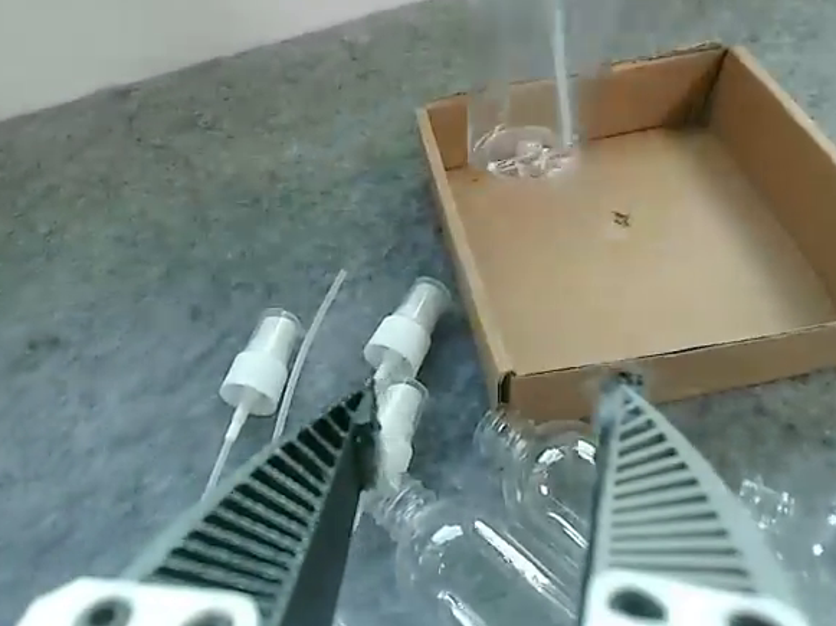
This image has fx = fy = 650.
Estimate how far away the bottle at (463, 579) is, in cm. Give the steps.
Actual size ≈ 4.0 cm
Endpoints: (429, 612), (517, 528)
Size in pixels = √((517 − 429)² + (612 − 528)²) = 122 px
Depth = focal length × actual size ÷ size in pixels = 650 × 4.0 ÷ 122 = 21.3 cm
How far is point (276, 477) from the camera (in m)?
0.105
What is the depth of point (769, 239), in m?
0.282
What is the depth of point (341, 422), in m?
0.127
